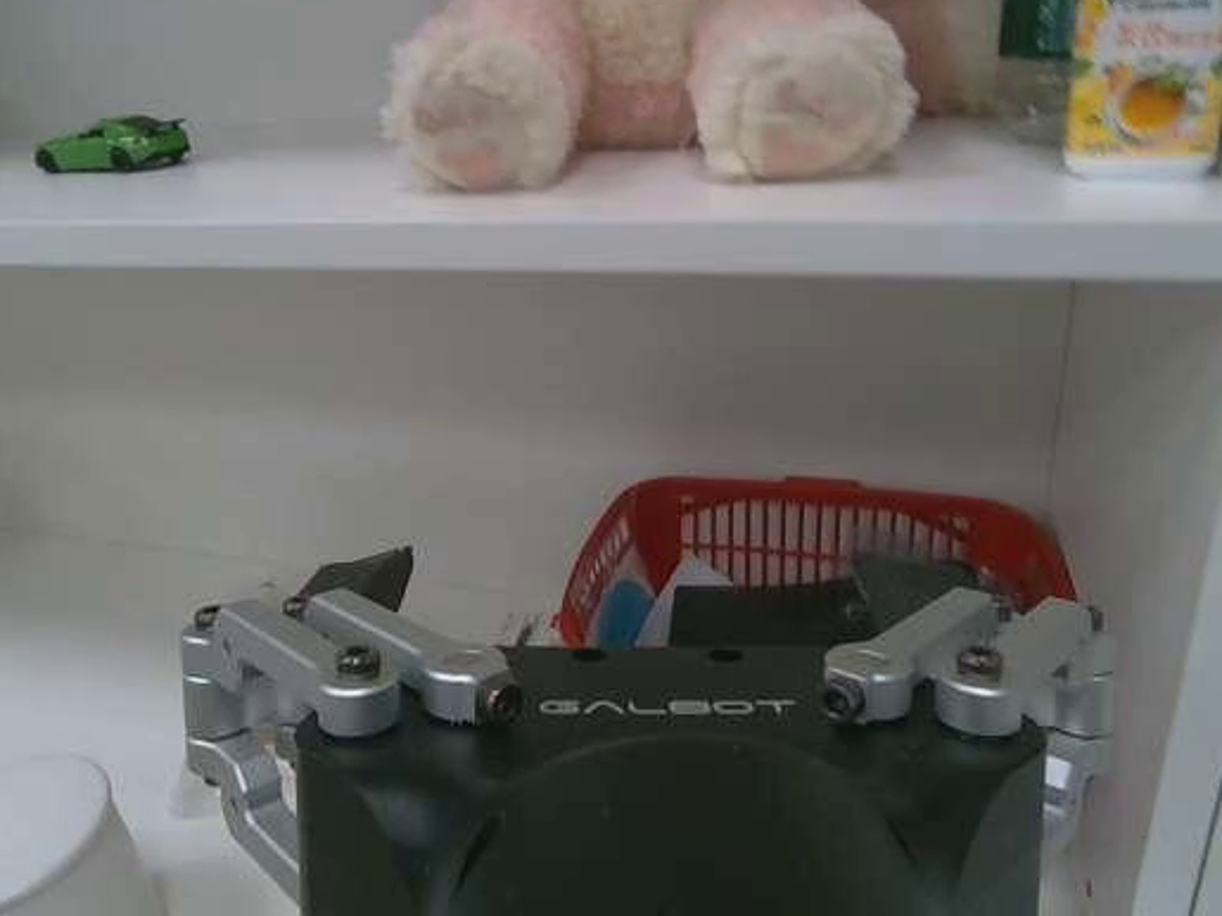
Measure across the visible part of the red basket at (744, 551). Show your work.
Actual span ≈ 26.0 cm
Endpoints: (575, 566), (1040, 527)
Span in the image = √((1040 - 575)² + (566 - 527)²) = 467 px
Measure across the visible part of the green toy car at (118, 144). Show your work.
Actual span ≈ 7.0 cm
Endpoints: (46, 144), (188, 144)
Span in the image = 188 - 46 = 142 px
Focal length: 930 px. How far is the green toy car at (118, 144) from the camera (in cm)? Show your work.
Distance from the camera = focal length × actual span / span in the image = 930 × 7.0 / 142 = 45.8 cm
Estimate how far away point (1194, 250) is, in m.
0.254
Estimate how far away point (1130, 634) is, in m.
0.363
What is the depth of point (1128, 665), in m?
0.365
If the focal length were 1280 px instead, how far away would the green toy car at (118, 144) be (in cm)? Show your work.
Distance from the camera = focal length × actual span / span in the image = 1280 × 7.0 / 142 = 63.1 cm
